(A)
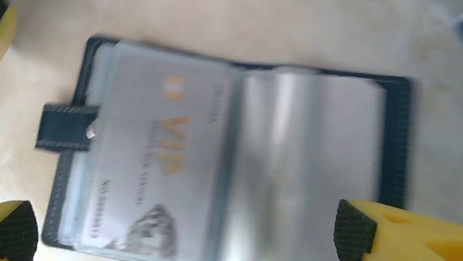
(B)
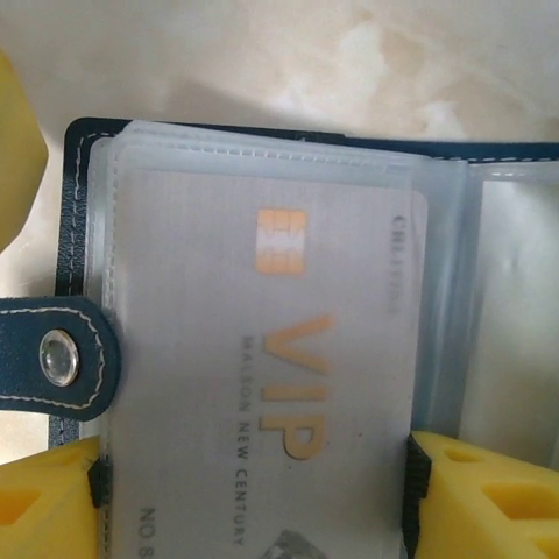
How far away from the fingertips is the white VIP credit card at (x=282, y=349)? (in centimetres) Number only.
2.9
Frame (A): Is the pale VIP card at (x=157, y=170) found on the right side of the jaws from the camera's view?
No.
